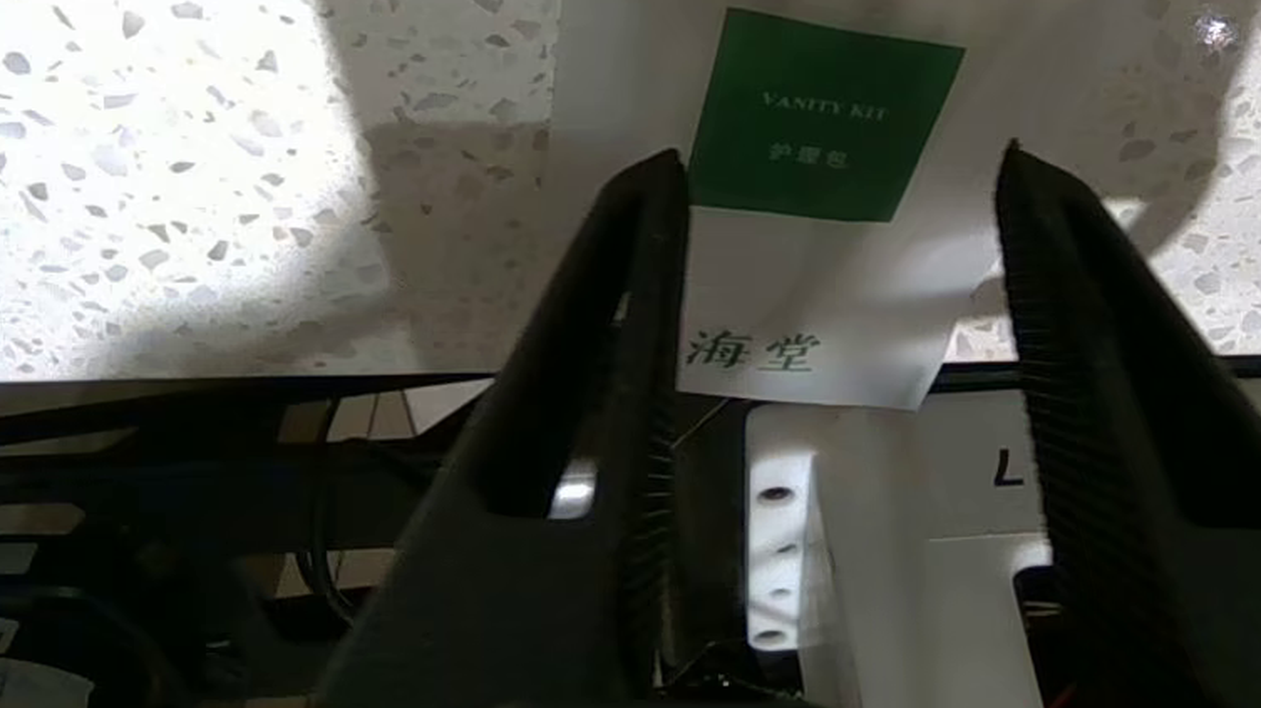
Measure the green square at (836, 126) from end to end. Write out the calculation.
Actual span ≈ 3.1 cm
Edge pixels: (703, 104), (925, 142)
Span in the image = √((925 - 703)² + (142 - 104)²) = 225 px
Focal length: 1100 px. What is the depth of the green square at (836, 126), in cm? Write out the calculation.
Distance from the camera = focal length × actual span / span in the image = 1100 × 3.1 / 225 = 15.2 cm
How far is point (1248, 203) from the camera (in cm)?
16.0
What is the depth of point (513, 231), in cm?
15.5
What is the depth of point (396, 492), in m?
0.322
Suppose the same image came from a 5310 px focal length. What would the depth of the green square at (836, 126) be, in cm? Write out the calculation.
Distance from the camera = focal length × actual span / span in the image = 5310 × 3.1 / 225 = 73.2 cm
